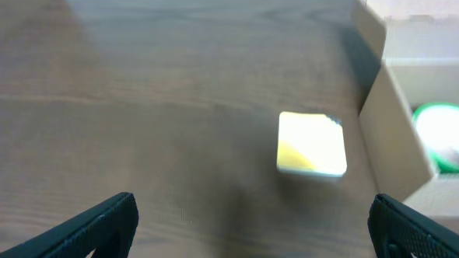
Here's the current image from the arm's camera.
### After spinning the image half a turn, is the box at <436, 52> on the right-hand side? Format: JSON
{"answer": "no"}

### Suppose the green tape roll at <457, 133> and a cup placed at the exact middle of the image trade positions. Which way does the cup travel, right or left? Format: JSON
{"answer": "right"}

